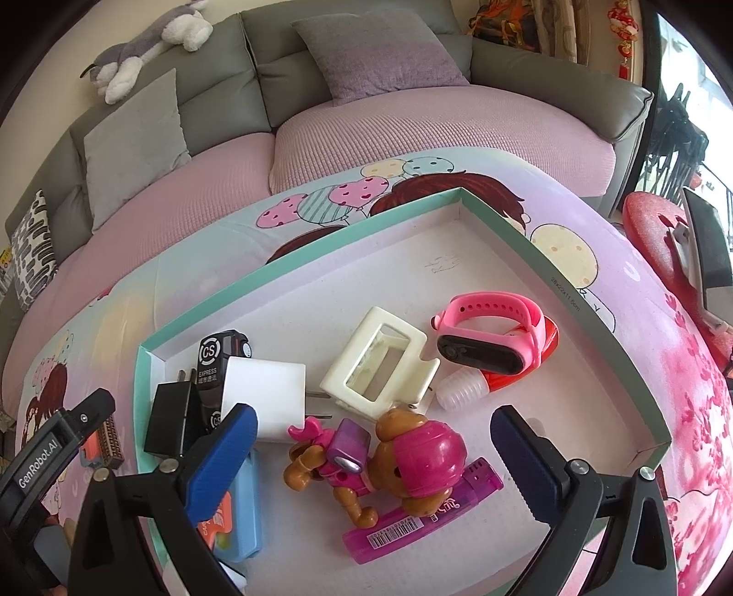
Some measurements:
Measure the straight-line distance from the surface at (300, 550) to the surface at (188, 484).
A) 8 inches
B) 17 inches
C) 4 inches
D) 35 inches
Answer:
C)
Measure the straight-line distance from the surface at (422, 283) to the surface at (352, 277).
A) 3 inches
B) 2 inches
Answer:
B)
Measure the straight-line distance from the surface at (508, 189) to the surface at (225, 339).
A) 11 inches
B) 19 inches
C) 55 inches
D) 32 inches
Answer:
A)
Estimate depth: the surface at (508, 189).
A) 2 inches
B) 5 inches
C) 9 inches
D) 3 inches
Answer:
C)
Distance of the surface at (225, 339) from camera < 5 inches?
A) Yes
B) No
Answer:
B)
The surface at (422, 283) and the surface at (188, 484): which is further from the camera?
A) the surface at (188, 484)
B) the surface at (422, 283)
Answer:
B)
Say the depth of the surface at (352, 277).
A) 8 inches
B) 5 inches
Answer:
A)
How far does the surface at (300, 550) lie from the point of view of this shot?
A) 8 inches
B) 4 inches
Answer:
B)
